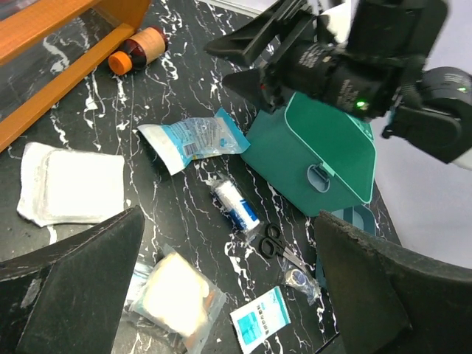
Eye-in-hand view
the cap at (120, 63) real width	1.2 in
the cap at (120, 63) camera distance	15.6 in
